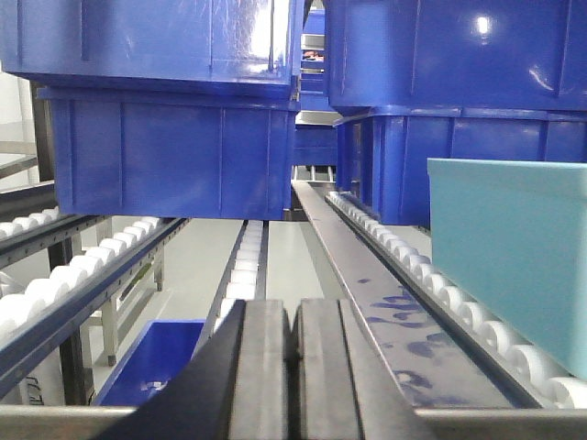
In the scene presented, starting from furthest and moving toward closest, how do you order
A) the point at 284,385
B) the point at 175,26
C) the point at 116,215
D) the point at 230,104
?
the point at 116,215 > the point at 230,104 > the point at 175,26 > the point at 284,385

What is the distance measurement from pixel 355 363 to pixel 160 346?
1.30 metres

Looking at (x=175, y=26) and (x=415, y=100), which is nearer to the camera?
(x=175, y=26)

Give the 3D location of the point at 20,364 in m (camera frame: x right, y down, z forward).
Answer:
(-0.160, 0.102, 0.284)

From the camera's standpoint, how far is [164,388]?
0.08 m

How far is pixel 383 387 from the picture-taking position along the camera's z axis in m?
0.08

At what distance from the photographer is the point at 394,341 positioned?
27.3cm

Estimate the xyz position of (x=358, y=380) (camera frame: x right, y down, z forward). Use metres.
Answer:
(0.014, 0.032, 0.080)

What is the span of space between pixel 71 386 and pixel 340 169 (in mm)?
808

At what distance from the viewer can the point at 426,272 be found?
44.2cm

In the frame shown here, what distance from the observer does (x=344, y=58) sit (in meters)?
0.69

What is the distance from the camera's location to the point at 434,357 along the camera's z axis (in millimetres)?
259

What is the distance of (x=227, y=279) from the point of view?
0.43 metres

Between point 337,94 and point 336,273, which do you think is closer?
point 336,273

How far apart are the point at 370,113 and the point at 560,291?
1.536 ft

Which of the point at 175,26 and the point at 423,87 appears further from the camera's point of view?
the point at 423,87

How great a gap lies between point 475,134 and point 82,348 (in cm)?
97.3

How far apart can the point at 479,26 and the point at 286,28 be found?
292mm

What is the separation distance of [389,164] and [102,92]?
409 mm

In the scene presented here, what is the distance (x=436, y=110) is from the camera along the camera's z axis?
2.110ft

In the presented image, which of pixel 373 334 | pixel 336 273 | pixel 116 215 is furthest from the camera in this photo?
pixel 116 215

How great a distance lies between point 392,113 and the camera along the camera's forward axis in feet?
2.11

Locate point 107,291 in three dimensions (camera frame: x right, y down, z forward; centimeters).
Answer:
(-15.8, 8.6, 42.2)
